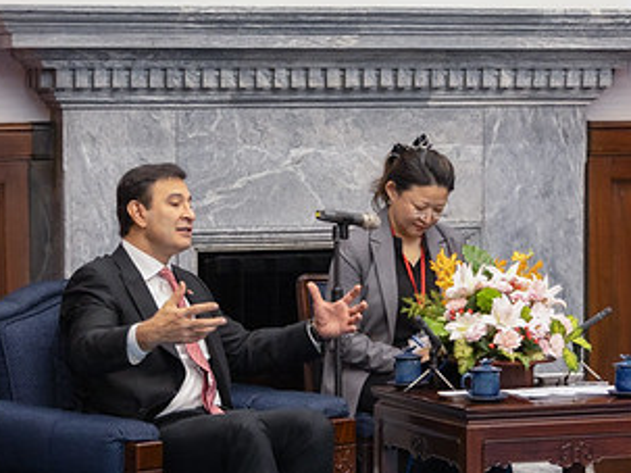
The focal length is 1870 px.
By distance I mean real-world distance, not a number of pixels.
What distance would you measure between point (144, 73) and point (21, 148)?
1.59ft

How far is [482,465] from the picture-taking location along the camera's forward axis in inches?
198

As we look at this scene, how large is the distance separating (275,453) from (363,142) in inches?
71.7

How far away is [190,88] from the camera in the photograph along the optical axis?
6.26 m

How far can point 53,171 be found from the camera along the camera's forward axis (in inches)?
246

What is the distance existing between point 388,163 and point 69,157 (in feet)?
3.53

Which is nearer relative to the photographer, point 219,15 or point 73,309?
point 73,309

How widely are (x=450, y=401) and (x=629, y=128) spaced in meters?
2.03

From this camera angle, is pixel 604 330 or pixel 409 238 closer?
pixel 409 238

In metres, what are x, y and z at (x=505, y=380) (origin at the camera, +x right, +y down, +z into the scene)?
(0.55, 0.42, 5.45)

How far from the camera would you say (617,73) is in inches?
271

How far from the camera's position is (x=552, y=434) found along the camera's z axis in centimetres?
511

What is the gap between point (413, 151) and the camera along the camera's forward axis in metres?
5.76

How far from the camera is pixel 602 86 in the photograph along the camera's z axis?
669 centimetres

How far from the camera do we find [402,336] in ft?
19.0

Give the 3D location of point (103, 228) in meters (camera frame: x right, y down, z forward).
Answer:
(-0.71, -0.03, 6.18)

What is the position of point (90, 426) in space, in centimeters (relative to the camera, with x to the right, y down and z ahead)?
(-57, 48, 474)

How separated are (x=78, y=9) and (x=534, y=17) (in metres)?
1.59

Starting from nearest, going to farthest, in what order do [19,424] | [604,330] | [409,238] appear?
1. [19,424]
2. [409,238]
3. [604,330]

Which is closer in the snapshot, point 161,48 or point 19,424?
point 19,424

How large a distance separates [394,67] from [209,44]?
69 centimetres

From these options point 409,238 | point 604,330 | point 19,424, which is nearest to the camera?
point 19,424

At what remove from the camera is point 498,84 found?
6.59 metres
